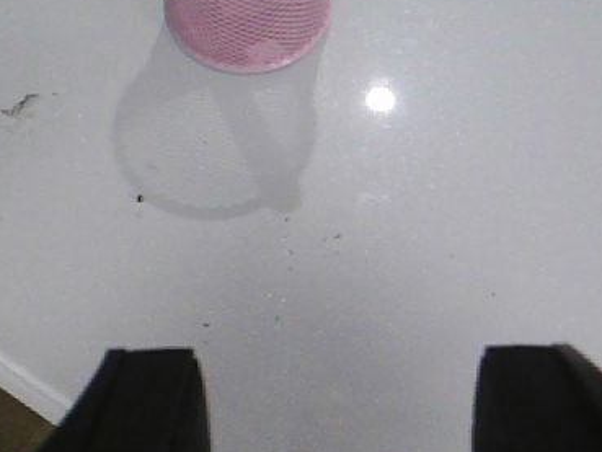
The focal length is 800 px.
Estimate depth: the spot at (108, 48). (Unit: cm)
Answer:
Approx. 38.5 cm
Work out how far the spot at (542, 421) is from the camera's viewpoint. (Unit: cm)
Answer:
Approx. 9.6 cm
Between the spot at (436, 345) and the spot at (237, 70), which is further from where the shot was taken?
Answer:
The spot at (237, 70)
In terms of distance to the camera, which is greater: the spot at (403, 49) or the spot at (154, 315)?
Answer:
The spot at (403, 49)
Compute the norm of the vector from the spot at (289, 31) to the spot at (108, 48). (Unit: cm)
Answer:
Approx. 9.0 cm
Please report the distance between the lens and the spot at (289, 31). (Unit: cm)
Answer:
Approx. 36.0 cm
How far do you reckon the spot at (403, 49) is from the spot at (237, 70), in cm?
Answer:
Approx. 8.1 cm
